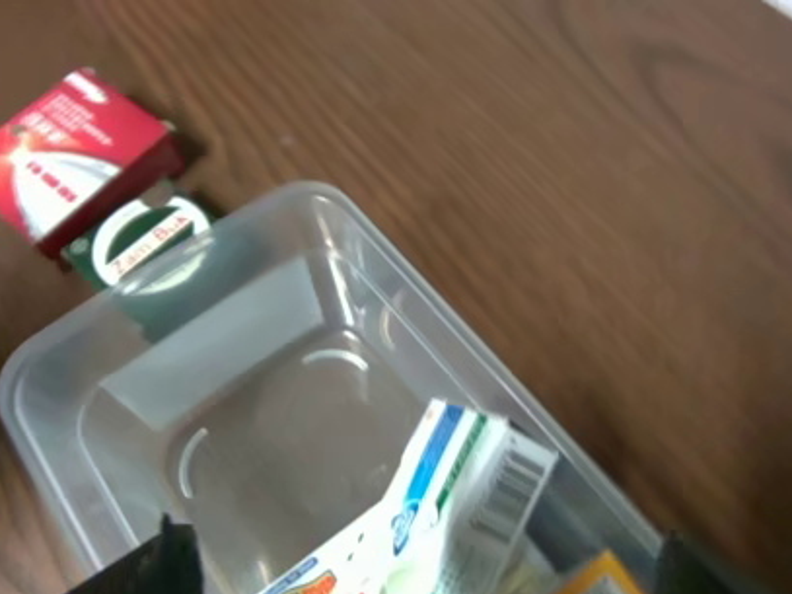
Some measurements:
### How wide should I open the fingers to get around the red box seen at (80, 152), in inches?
3.4 in.

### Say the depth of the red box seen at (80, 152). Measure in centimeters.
31.3 cm.

